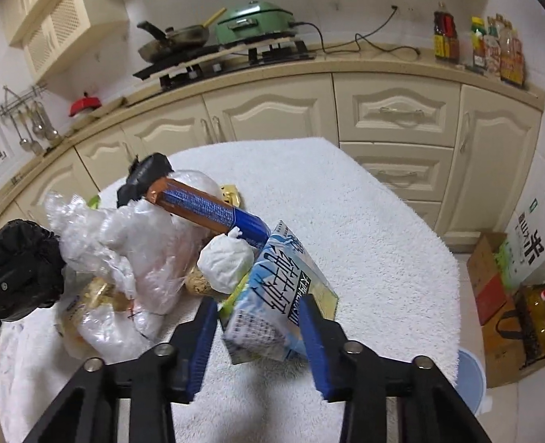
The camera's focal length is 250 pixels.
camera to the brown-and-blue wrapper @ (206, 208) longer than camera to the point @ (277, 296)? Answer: Yes.
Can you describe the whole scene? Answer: In a kitchen with cream cabinets, a white speckled surface holds a heap of crumpled clear plastic, black plastic, a brown and blue wrapper and a printed packet, with black gripper fingers at the bottom of the view. Behind it, a curved counter carries a stove with a pan and a green appliance on it, and bottles stand at the right end. Cardboard boxes and a pale blue round container are on the floor to the right.
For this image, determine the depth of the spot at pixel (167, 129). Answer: 760 millimetres.
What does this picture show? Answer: A black gripper reaches towards a pile of crumpled bags, wrappers and other litter on a white speckled surface in a kitchen.
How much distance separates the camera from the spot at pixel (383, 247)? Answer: 170 millimetres.
